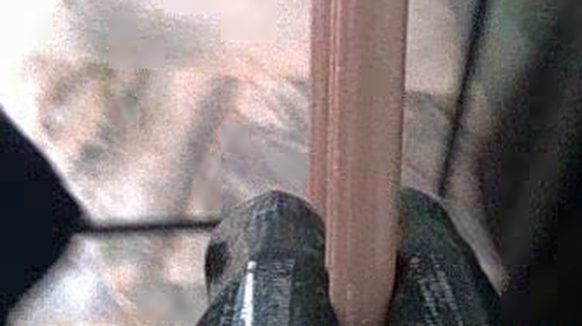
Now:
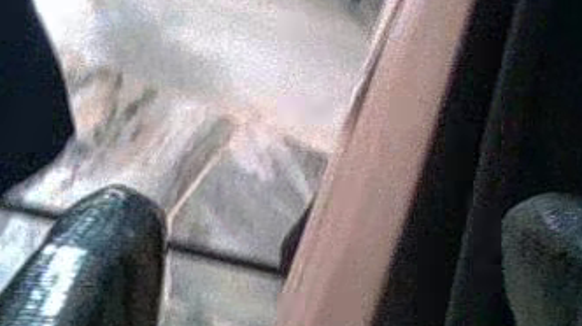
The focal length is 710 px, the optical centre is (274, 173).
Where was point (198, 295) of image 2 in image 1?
hidden
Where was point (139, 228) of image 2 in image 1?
on the gripper
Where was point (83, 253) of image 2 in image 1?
on the gripper
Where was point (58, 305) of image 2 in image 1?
on the gripper
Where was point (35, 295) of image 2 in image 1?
on the gripper
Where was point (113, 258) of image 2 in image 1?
on the gripper
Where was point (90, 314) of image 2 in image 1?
on the gripper
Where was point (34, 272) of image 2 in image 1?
on the gripper
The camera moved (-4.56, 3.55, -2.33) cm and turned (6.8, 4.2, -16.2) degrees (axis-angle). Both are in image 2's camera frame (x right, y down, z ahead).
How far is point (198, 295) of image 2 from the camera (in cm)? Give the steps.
Same point in image 1: hidden, so can't triangulate
Depth ~ 84.4 cm
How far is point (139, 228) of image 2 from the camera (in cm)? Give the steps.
Same point in image 1: it moves with the camera, so can't triangulate
Depth ~ 8.8 cm
